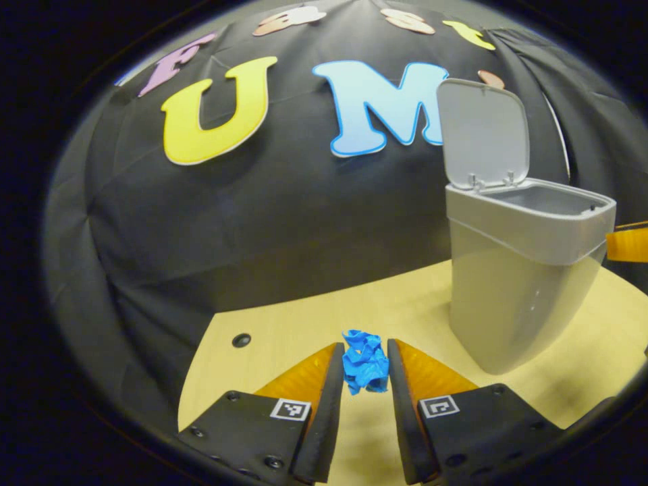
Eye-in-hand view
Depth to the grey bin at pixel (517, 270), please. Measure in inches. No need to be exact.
The camera is 6 inches from the grey bin at pixel (517, 270).
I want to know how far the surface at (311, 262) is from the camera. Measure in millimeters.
I'd say 535 millimeters.
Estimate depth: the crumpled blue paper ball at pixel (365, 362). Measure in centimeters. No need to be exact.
The depth is 12 centimeters.
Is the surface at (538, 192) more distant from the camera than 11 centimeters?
yes
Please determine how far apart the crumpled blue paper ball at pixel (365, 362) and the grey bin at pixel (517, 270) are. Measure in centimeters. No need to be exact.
I'd say 18 centimeters.
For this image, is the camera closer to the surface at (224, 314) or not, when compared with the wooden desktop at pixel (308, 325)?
no
